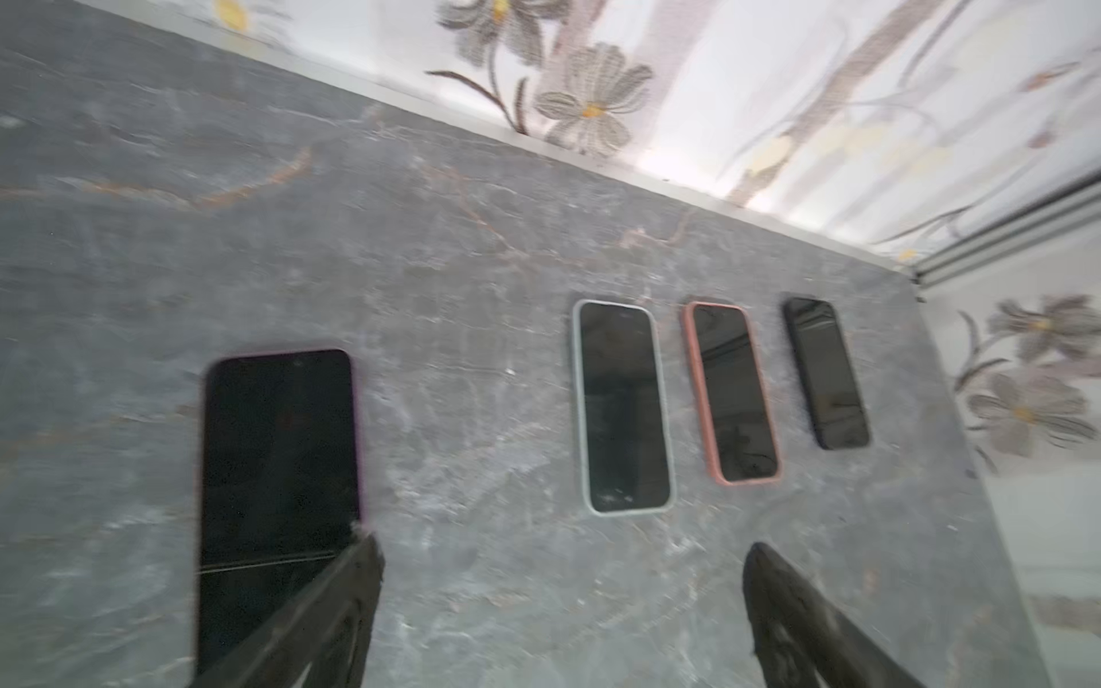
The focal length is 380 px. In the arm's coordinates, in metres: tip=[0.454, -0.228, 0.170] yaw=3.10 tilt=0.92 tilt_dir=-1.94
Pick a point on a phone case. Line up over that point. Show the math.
Phone case: pixel (690, 309)
Spot straight below the gripper: (453, 530)
Error right in the image ≈ 0.190 m
Error up in the image ≈ 0.167 m
Image right, in the arm's axes = (cos(yaw), sin(yaw)) = (cos(3.10), sin(3.10)) = (-0.999, 0.042)
Image up, in the arm's axes = (-sin(yaw), cos(yaw)) = (-0.042, -0.999)
Move = error right × image right + error up × image up = 0.190 × (-0.999, 0.042) + 0.167 × (-0.042, -0.999) = (-0.197, -0.159) m
New position = tip + move = (0.454, -0.228) + (-0.197, -0.159) = (0.257, -0.387) m
Length of the move = √((-0.197)² + (-0.159)²) = 0.253 m
Lined up to begin with (within 0.02 m)? 0.253 ≥ 0.02, so no
